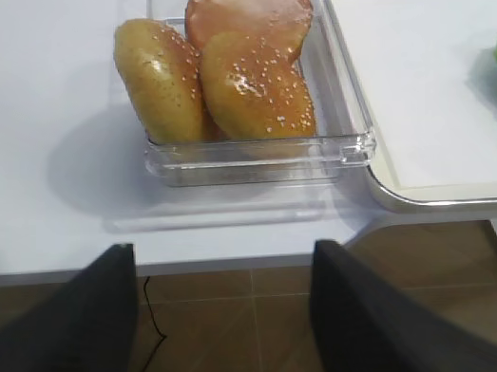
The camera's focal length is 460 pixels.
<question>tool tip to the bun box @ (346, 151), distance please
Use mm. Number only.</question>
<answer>179</answer>
